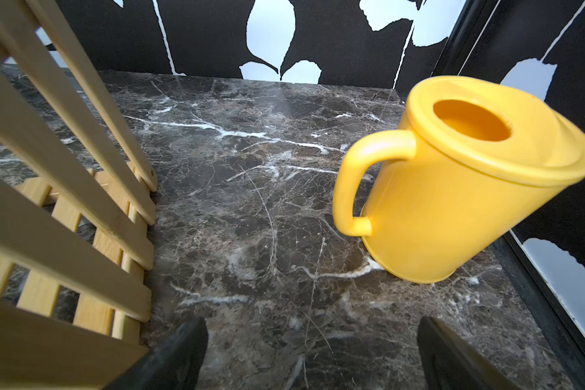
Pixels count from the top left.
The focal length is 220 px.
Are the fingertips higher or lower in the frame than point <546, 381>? The fingertips are higher in the frame.
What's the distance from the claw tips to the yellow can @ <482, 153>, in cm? 10.7 centimetres away.
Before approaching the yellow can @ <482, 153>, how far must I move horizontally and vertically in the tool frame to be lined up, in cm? Shift 8.0 centimetres to the right and 6.1 centimetres up.
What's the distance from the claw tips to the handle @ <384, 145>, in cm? 9.5 centimetres away.
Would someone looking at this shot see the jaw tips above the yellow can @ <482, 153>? No.
